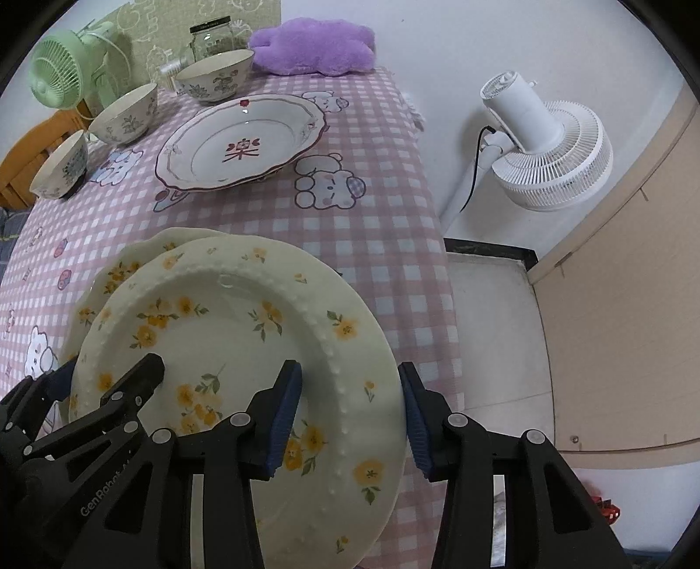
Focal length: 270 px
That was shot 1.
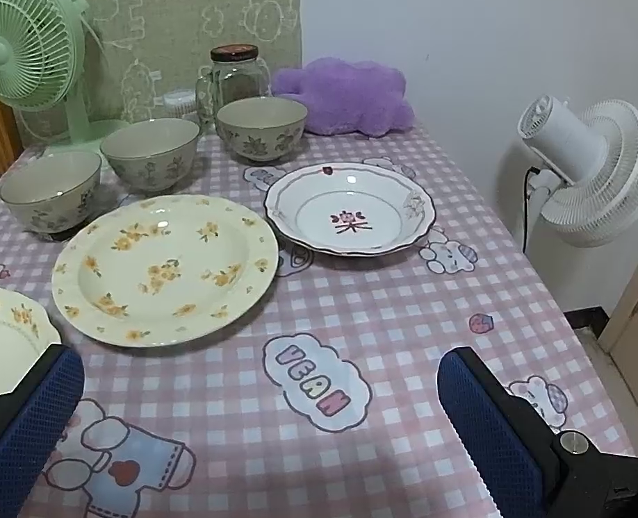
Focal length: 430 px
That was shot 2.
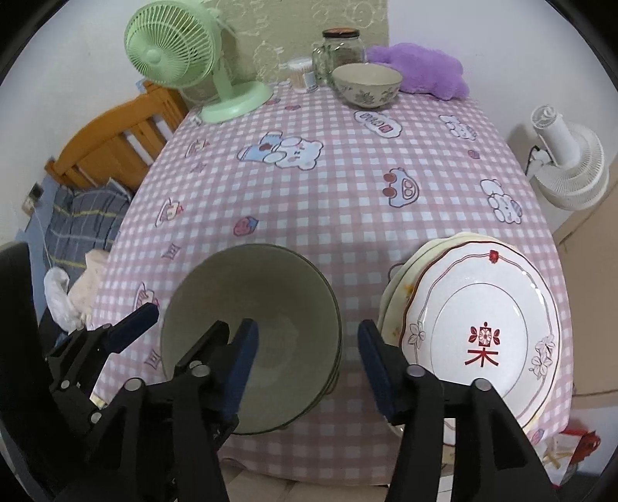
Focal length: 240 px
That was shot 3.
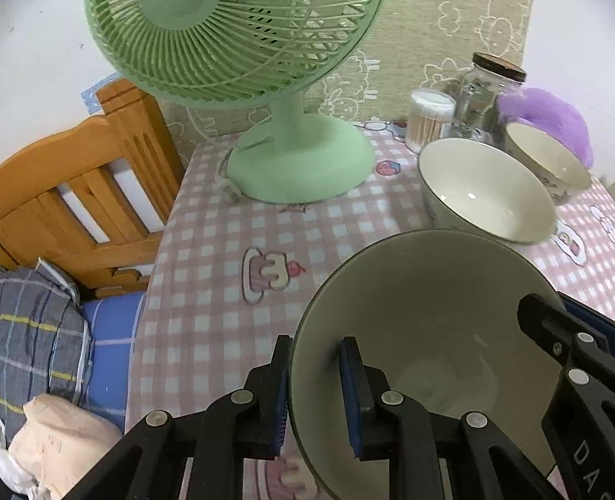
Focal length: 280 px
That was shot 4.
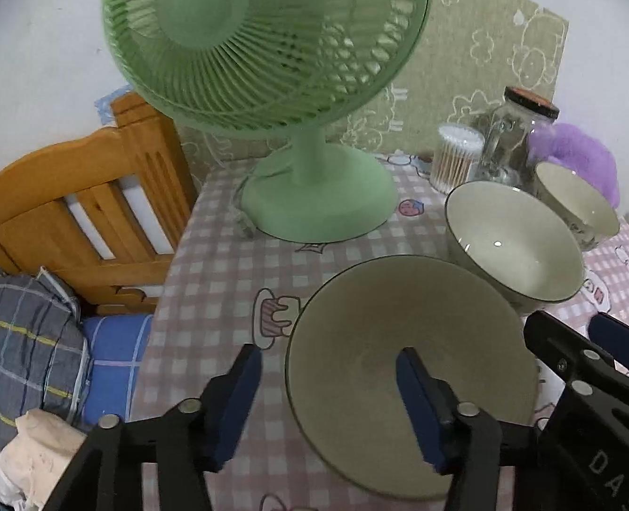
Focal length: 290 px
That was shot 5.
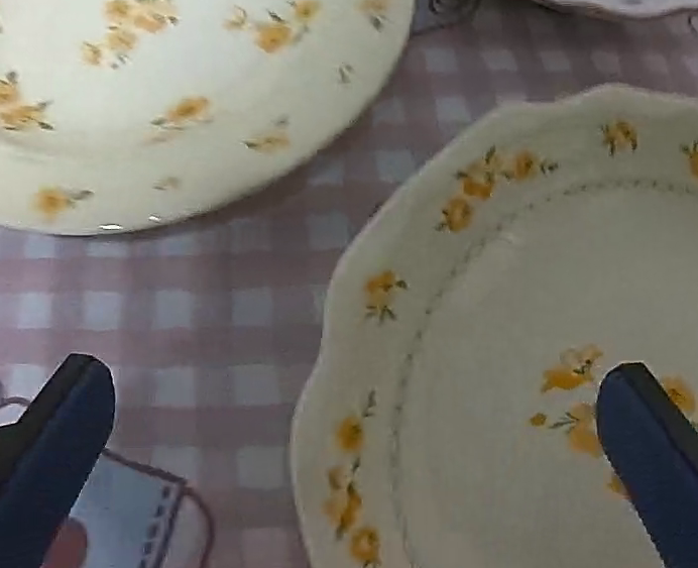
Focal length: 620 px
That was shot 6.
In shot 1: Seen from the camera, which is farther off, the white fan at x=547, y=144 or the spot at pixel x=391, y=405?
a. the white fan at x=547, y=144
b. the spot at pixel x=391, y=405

a

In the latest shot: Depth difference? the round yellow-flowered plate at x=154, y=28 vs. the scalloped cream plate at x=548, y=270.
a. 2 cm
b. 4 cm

b

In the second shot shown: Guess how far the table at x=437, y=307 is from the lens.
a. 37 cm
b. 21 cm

a

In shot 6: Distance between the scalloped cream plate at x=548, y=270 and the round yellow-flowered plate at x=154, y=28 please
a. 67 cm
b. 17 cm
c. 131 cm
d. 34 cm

b

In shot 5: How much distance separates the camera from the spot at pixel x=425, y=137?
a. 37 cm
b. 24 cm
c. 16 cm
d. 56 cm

a

